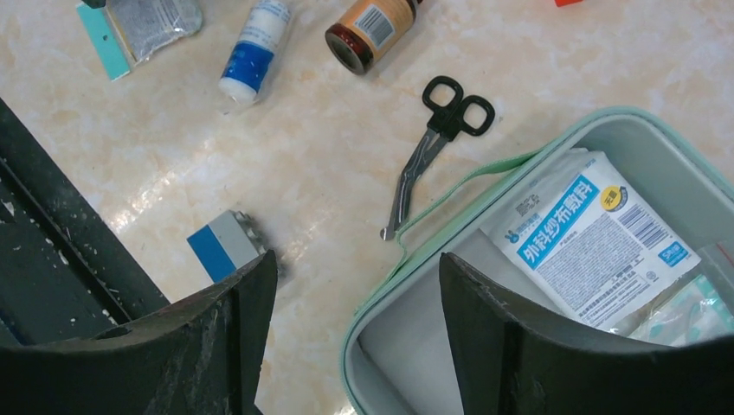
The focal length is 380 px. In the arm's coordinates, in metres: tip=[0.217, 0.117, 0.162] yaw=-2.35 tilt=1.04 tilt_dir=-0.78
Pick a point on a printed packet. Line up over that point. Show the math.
Printed packet: pixel (598, 238)
Going straight down, the gripper lands at: (358, 268)
Error right in the picture ≈ 0.163 m
Error up in the picture ≈ 0.020 m
Picture right, in the arm's axes = (cos(yaw), sin(yaw)) = (cos(-2.35), sin(-2.35)) = (-0.703, -0.711)
Picture up, in the arm's axes = (-sin(yaw), cos(yaw)) = (0.711, -0.703)
Move = error right × picture right + error up × picture up = 0.163 × (-0.703, -0.711) + 0.020 × (0.711, -0.703) = (-0.100, -0.130) m
New position = tip + move = (0.217, 0.117) + (-0.100, -0.130) = (0.117, -0.013) m
Distance to move = √((-0.100)² + (-0.130)²) = 0.164 m
Lined up before the move (within 0.02 m)? 0.164 ≥ 0.02, so no
